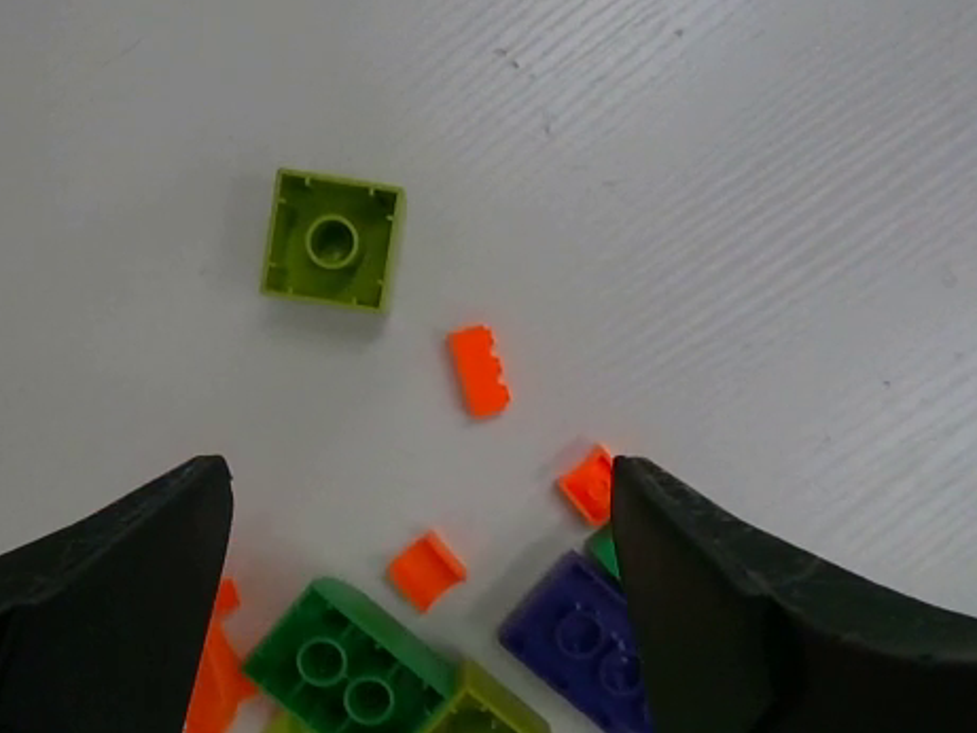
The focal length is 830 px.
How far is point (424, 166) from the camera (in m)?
0.23
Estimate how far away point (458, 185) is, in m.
0.23
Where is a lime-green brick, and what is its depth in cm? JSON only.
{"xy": [335, 234], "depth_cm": 21.9}
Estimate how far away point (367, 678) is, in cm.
22.1
